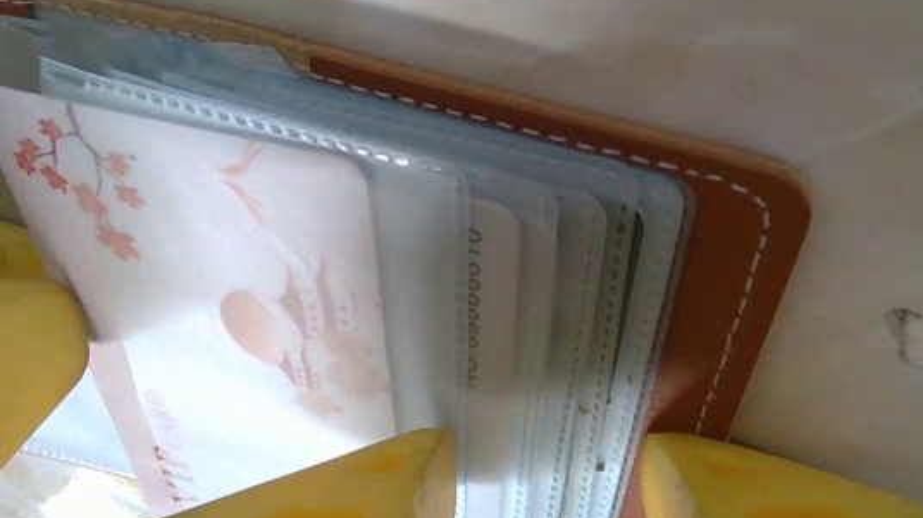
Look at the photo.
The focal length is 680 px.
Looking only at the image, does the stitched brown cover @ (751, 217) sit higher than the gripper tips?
yes
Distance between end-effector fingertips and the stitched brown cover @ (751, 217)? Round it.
2 inches
